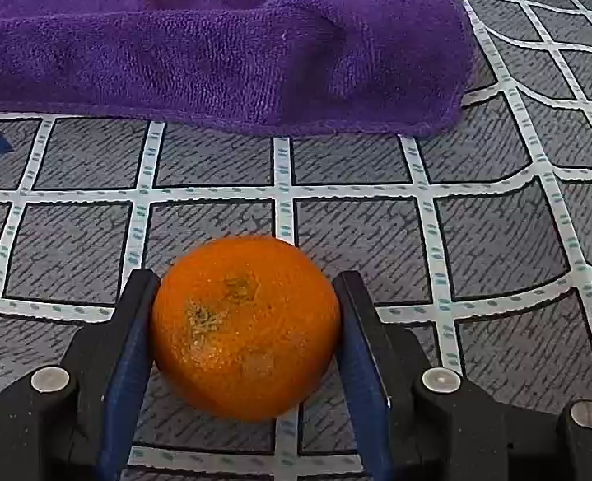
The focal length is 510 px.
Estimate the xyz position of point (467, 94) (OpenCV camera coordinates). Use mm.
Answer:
(64, -51, 173)

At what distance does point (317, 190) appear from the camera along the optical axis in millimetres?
152

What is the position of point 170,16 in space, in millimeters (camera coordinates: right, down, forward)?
(-39, -69, 143)

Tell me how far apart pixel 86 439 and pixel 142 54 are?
0.403ft

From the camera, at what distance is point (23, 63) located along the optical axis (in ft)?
0.500

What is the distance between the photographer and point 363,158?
0.162 m

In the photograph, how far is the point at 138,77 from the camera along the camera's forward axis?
0.511 feet

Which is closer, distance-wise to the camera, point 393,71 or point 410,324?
point 410,324

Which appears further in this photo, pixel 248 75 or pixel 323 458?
pixel 248 75

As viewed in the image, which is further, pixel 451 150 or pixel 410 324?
pixel 451 150

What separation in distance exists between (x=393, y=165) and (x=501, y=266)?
47 millimetres

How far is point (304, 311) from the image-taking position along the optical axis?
0.328 feet

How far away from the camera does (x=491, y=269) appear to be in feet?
0.454

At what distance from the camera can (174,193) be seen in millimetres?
151

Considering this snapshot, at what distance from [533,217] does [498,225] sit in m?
0.011

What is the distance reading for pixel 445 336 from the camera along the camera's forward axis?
12.9 centimetres

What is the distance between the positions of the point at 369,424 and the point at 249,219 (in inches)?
3.10
